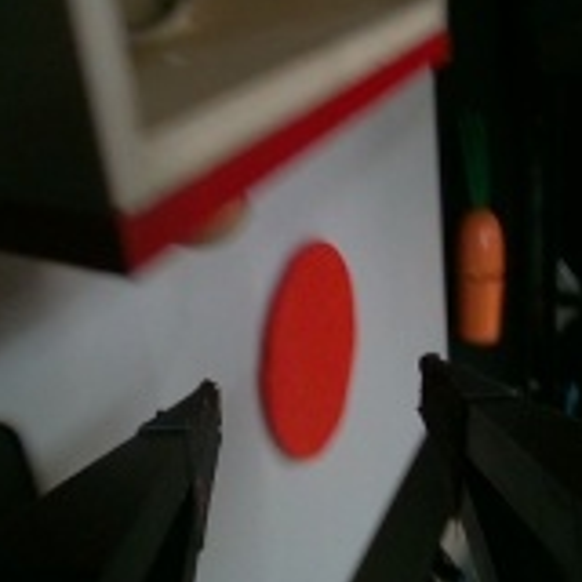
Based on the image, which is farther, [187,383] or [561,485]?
[187,383]

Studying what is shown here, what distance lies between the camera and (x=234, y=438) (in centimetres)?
21.3

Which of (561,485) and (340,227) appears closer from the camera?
(561,485)

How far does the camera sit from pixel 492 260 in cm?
39.8

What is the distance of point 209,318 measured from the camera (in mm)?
200

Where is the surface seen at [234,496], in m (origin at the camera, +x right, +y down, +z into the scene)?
(-0.021, 0.058, 0.214)

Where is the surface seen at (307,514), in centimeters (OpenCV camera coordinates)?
(0.8, 7.6, 25.7)

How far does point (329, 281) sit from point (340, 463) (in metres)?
0.072

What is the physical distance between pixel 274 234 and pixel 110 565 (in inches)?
6.28

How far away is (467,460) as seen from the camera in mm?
119

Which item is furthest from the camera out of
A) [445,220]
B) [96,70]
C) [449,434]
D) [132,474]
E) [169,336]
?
[445,220]

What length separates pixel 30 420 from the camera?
0.484 ft

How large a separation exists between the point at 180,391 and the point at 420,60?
10.9 cm

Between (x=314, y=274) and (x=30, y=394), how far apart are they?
0.128 meters

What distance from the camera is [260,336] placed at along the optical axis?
0.223 metres

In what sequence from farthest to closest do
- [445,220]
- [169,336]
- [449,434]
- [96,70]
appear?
[445,220], [169,336], [449,434], [96,70]

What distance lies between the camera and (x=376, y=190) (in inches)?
11.73

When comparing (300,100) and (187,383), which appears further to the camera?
(187,383)

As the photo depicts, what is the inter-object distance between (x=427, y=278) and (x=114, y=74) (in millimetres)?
308

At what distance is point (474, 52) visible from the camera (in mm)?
421

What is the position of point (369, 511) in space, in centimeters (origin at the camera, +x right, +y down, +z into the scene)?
(4.3, 9.1, 30.9)

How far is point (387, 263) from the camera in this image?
0.313 metres

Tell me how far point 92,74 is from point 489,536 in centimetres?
9.7
